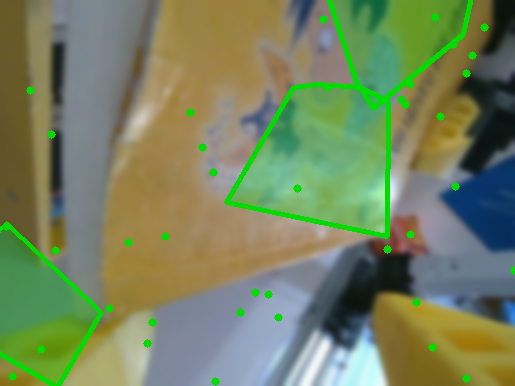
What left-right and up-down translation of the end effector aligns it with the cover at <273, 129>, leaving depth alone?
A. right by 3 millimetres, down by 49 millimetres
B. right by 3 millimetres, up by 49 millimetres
B
